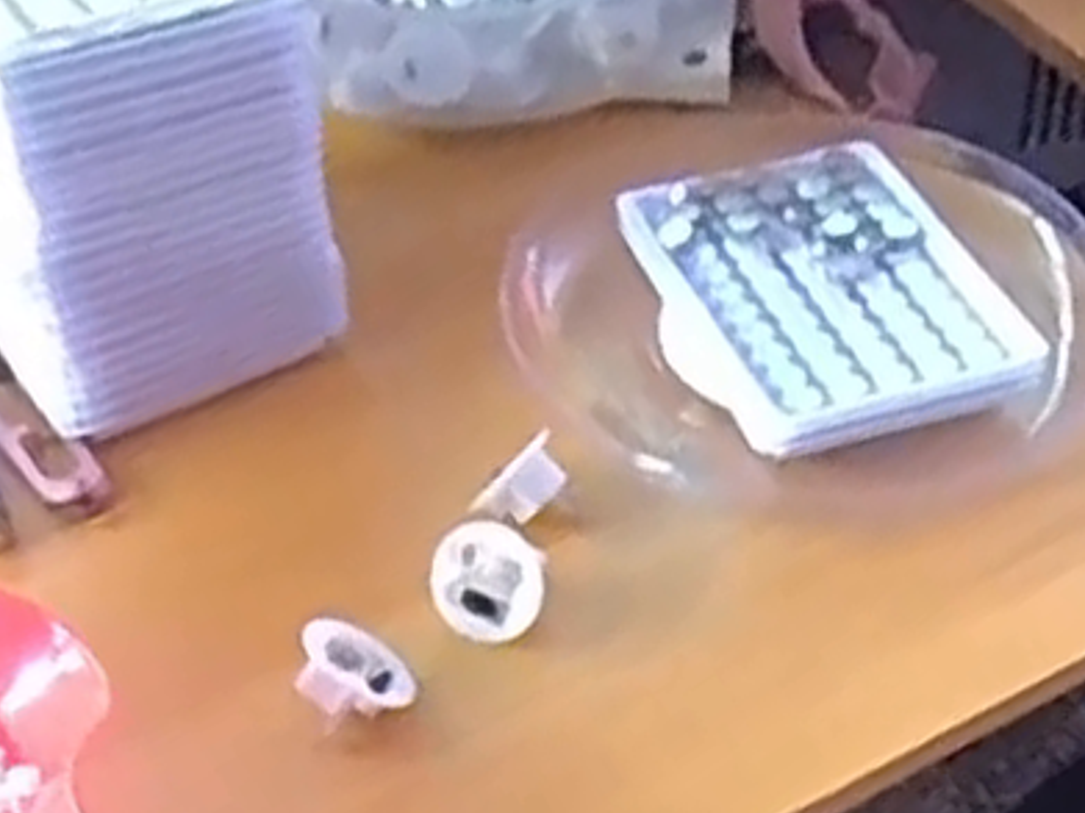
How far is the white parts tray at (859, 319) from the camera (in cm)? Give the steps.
Endpoints: (660, 347), (979, 262)
Actual size ≈ 10.7 cm
Size in pixels = √((979 − 660)² + (347 − 262)²) = 330 px
Focal length ≈ 1800 px
Depth = focal length × actual size / size in pixels = 1800 × 10.7 / 330 = 58.4 cm
